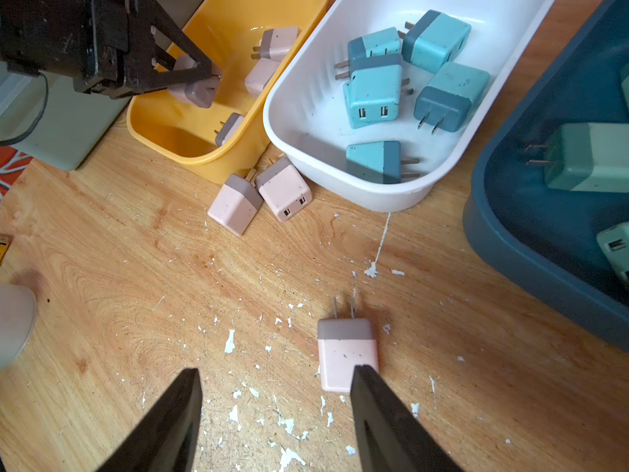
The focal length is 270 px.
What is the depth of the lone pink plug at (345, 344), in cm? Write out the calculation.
Actual span ≈ 4.1 cm
Edges: (318, 346), (376, 342)
Apparent span = sqrt((376 - 318)^2 + (346 - 342)^2) = 58 px
Depth = focal length * actual span / apparent span = 270 * 4.1 / 58 = 19.1 cm
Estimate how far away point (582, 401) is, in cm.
16.5
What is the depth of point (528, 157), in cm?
21.7
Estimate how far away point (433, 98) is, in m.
0.23
